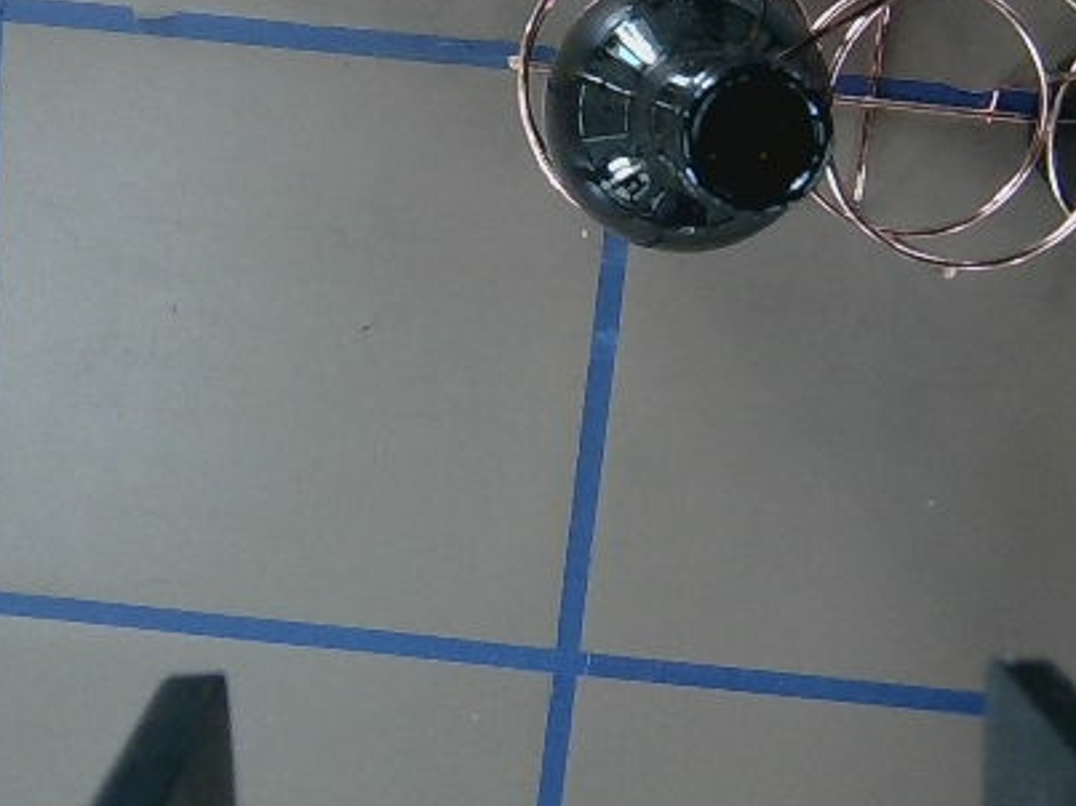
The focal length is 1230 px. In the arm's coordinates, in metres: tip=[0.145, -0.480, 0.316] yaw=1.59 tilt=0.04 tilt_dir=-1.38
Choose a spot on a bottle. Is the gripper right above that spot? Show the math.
Bottle: at (690, 102)
Spot straight below the gripper: (575, 305)
Offset right in the image: about 0.017 m
Offset up in the image: about 0.076 m
Image right, in the arm's axes = (cos(yaw), sin(yaw)) = (cos(1.59), sin(1.59)) = (-0.019, 1.000)
Image up, in the arm's axes = (-sin(yaw), cos(yaw)) = (-1.000, -0.019)
Move = offset right * image right + offset up * image up = 0.017 * (-0.019, 1.000) + 0.076 * (-1.000, -0.019) = (-0.076, 0.016) m
Target = tip + move = (0.145, -0.480) + (-0.076, 0.016) = (0.069, -0.464) m
Distance to move = sqrt((-0.076)^2 + 0.016^2) = 0.078 m
Lined up (within 0.02 m)? 0.078 >= 0.02, so no
